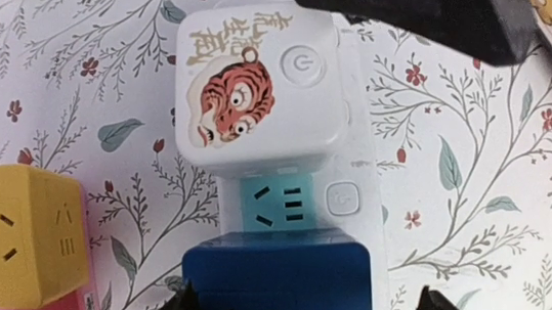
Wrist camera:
Scrolling through this picture from its upper end, which of the yellow cube seen at [34, 228] or the tiger cube seen at [261, 106] do you come across first? Answer: the tiger cube
If pixel rows were numbered from the bottom of the photo upward, which of the tiger cube seen at [261, 106] or the yellow cube seen at [34, 228] would sit on a higher-numbered row? Answer: the tiger cube
Sweeping the gripper from the image's left edge toward its right edge, which object does it meet first, the yellow cube seen at [34, 228] or the tiger cube seen at [261, 106]? Answer: the yellow cube
Which direction, left or right, do you sweep the yellow cube seen at [34, 228] to get it farther from the gripper, as the camera sees it? Answer: left
